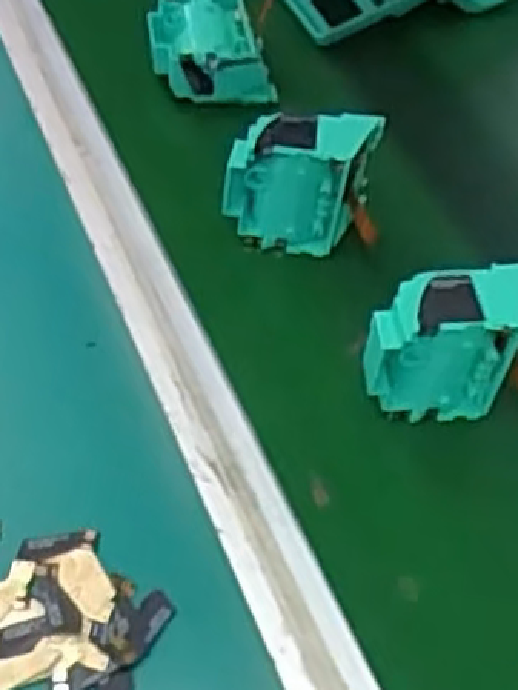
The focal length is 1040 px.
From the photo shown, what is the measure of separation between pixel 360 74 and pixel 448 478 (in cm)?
32.7

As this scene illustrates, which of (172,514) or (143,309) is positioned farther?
(143,309)

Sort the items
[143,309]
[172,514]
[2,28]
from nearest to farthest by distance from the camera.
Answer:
1. [172,514]
2. [143,309]
3. [2,28]

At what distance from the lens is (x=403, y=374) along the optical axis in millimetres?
502

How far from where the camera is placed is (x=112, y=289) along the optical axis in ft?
1.819

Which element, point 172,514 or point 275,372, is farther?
point 275,372

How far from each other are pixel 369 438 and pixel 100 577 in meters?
0.152

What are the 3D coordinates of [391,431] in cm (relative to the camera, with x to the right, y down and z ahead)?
(6.5, 4.2, 52.4)

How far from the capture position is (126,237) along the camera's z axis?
1.895 ft

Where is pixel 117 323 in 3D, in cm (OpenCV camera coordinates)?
(-7.4, -1.1, 54.1)

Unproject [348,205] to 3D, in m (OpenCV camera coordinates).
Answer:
(0.049, -0.078, 0.588)

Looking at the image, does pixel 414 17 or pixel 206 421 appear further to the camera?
pixel 414 17

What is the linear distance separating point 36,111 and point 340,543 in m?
0.339

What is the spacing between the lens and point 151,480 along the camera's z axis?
48.9 cm

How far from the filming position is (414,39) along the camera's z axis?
0.733 meters

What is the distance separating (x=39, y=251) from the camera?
0.564m

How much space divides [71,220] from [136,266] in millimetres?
50

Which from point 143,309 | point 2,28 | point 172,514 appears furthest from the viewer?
point 2,28

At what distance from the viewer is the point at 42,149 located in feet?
2.041

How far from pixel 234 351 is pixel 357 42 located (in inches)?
10.58

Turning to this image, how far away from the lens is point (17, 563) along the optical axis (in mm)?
455

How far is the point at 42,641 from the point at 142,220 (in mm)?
250

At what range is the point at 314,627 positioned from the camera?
45.1 centimetres
